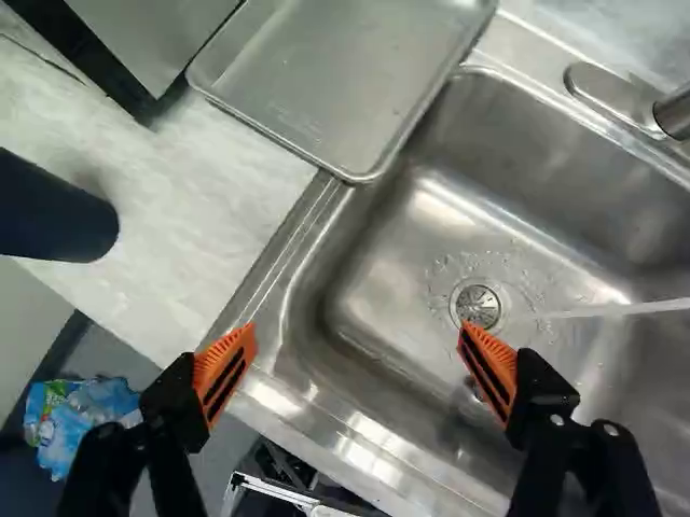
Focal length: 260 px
Operator: Which object has the greater depth, point column 106, row 14 or point column 362, row 349?
Robot: point column 362, row 349
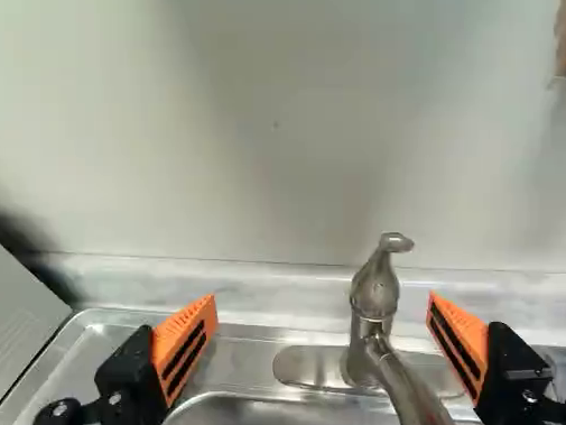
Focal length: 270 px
Operator: Which object has the greater depth, point column 528, row 257 or point column 550, row 92?
Robot: point column 528, row 257
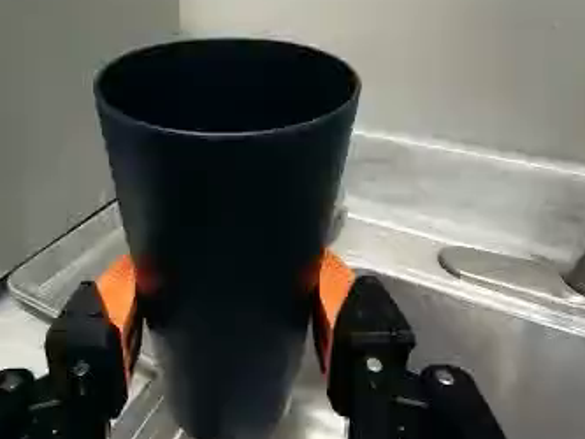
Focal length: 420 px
Operator: Which object has the greater depth, point column 524, row 339 or point column 310, row 267?
Robot: point column 524, row 339
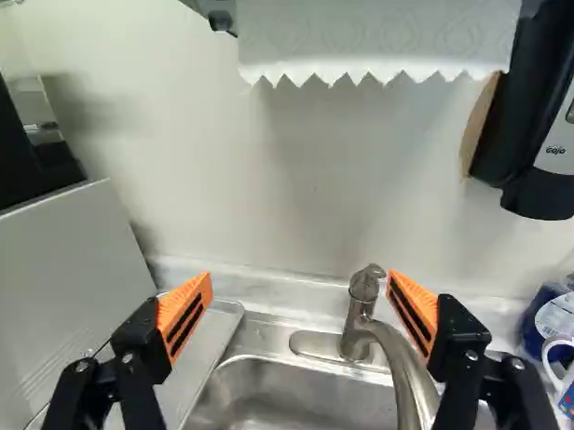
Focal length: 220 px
Operator: Which object has the greater depth, point column 462, row 151 or point column 523, row 47?
Robot: point column 462, row 151
